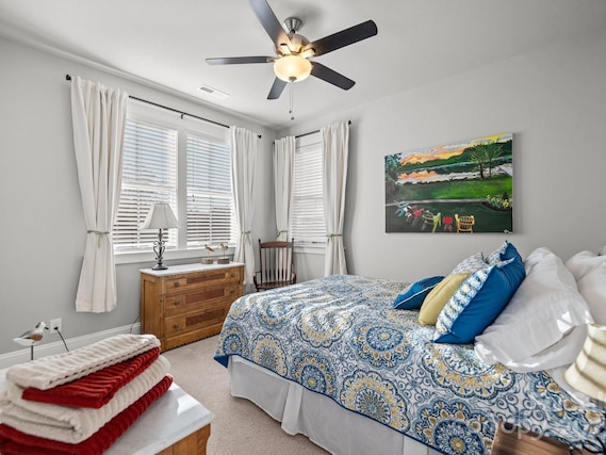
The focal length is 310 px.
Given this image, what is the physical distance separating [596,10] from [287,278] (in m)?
3.90

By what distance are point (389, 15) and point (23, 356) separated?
408 cm

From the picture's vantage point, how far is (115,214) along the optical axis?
3.09 meters

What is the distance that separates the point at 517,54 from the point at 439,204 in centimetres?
149

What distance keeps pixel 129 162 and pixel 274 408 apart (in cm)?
287

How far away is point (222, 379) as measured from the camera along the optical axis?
8.26ft

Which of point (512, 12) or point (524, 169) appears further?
point (524, 169)

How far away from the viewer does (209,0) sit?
85.1 inches

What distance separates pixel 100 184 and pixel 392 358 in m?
3.00

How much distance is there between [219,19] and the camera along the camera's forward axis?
7.77 ft

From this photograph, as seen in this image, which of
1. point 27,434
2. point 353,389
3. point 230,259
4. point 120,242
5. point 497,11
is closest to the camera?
point 27,434

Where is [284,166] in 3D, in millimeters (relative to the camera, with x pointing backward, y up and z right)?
(-4680, 922, -278)

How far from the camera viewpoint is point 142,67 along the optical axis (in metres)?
3.06

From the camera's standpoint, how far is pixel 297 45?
219 centimetres

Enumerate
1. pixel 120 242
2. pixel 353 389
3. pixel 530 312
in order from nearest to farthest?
pixel 530 312 → pixel 353 389 → pixel 120 242

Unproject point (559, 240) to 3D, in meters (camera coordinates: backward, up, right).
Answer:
(-2.69, -0.11, 2.22)

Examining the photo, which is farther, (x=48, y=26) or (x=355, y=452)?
(x=48, y=26)

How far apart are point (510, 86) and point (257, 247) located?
11.7ft

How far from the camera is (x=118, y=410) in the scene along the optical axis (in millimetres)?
808

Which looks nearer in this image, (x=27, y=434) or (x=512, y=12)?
(x=27, y=434)

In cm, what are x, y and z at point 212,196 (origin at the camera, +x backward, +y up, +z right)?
(-414, 42, -122)

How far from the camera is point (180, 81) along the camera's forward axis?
3340mm

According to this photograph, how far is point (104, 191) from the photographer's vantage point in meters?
2.98
